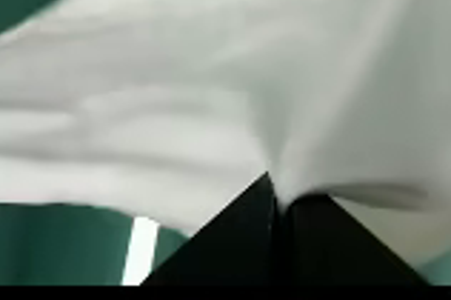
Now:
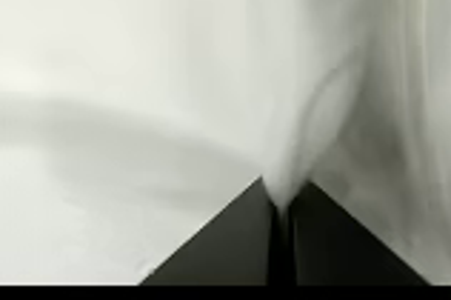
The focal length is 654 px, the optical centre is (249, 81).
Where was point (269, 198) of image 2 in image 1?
on the gripper
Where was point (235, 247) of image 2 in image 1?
on the gripper
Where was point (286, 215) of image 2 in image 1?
on the gripper
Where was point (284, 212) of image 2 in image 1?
on the gripper
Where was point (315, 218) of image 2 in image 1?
on the gripper
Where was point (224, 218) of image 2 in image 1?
on the gripper
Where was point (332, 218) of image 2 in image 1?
on the gripper
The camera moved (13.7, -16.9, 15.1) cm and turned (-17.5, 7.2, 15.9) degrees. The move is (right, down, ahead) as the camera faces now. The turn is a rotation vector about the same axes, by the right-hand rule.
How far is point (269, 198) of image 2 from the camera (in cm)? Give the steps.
Same point in image 1: it moves with the camera, so can't triangulate
Depth by eye ≈ 14.6 cm
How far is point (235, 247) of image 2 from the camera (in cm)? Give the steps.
Same point in image 1: it moves with the camera, so can't triangulate
Depth by eye ≈ 11.9 cm
